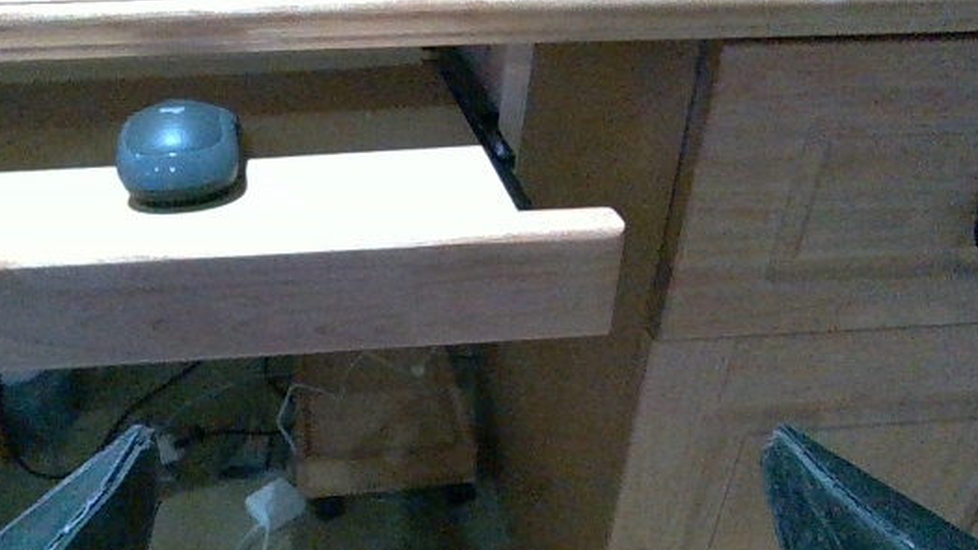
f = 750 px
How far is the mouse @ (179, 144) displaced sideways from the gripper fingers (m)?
Looks like 0.103 m left.
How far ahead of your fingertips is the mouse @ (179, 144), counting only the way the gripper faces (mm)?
Still 240 mm.
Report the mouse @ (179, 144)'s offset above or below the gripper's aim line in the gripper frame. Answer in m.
You'd move 0.039 m down.
